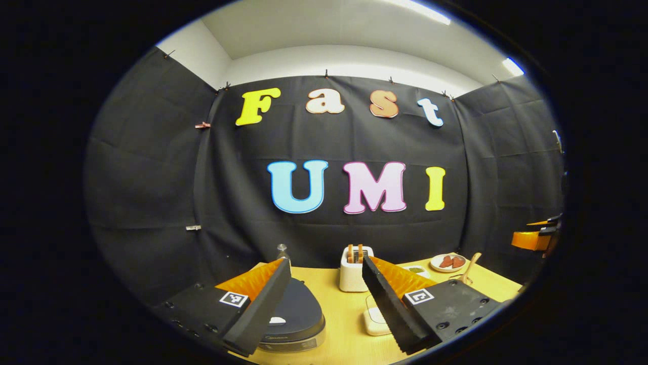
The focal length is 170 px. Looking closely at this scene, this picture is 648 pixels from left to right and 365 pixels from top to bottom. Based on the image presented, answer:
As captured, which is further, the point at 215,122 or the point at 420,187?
the point at 215,122

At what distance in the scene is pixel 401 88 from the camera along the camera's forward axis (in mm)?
868

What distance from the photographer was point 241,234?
0.79 metres

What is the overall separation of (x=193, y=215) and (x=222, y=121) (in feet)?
2.32

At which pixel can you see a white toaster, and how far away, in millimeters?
(354, 271), 471 millimeters

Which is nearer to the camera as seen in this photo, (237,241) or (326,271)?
(326,271)

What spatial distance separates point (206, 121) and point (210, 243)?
3.029 ft

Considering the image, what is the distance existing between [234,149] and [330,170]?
594 millimetres

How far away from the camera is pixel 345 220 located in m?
0.79

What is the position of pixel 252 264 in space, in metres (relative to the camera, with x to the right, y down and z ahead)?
(-0.410, 0.522, 0.769)

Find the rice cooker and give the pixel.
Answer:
[296, 317]

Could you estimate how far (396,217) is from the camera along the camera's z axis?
773 mm

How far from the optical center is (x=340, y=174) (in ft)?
2.69

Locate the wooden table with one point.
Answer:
(349,324)

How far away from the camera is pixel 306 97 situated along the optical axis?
2.938 ft

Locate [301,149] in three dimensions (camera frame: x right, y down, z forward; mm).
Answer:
(-114, -218, 848)

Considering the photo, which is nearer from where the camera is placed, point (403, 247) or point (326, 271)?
point (326, 271)

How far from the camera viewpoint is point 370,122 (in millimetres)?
852

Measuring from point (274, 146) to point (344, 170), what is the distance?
0.42m

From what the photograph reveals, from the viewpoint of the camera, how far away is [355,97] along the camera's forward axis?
34.77 inches
